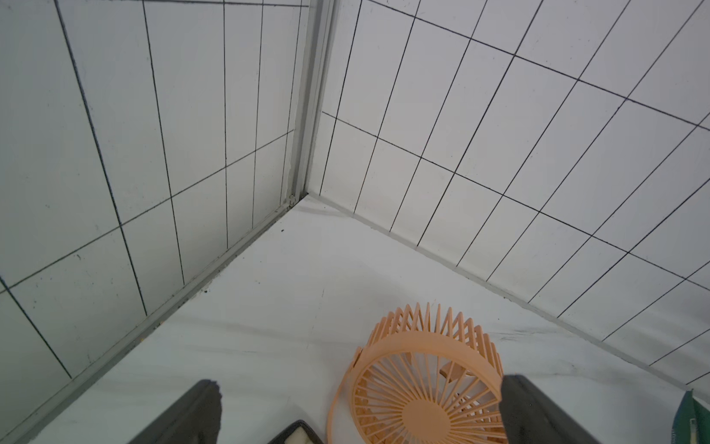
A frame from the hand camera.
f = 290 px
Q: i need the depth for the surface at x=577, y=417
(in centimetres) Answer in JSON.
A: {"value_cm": 36.9}
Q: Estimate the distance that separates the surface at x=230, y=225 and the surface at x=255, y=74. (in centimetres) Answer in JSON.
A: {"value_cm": 21.1}
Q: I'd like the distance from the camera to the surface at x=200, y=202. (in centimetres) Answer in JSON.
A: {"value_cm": 37.8}
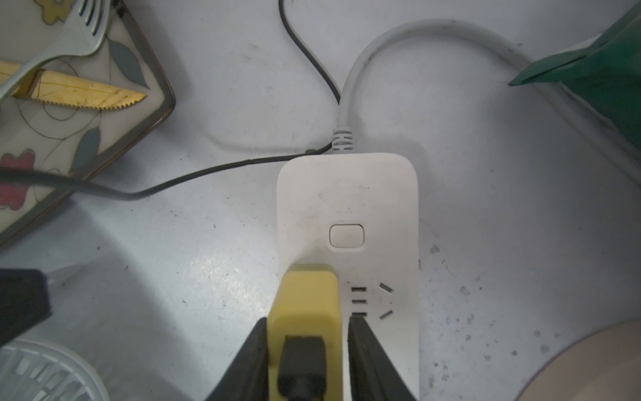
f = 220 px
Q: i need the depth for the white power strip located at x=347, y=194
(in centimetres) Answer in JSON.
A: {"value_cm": 11.9}
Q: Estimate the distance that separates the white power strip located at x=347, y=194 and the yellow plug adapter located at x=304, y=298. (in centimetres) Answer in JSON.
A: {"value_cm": 5.5}
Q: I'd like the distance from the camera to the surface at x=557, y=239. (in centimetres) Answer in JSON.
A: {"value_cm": 13.9}
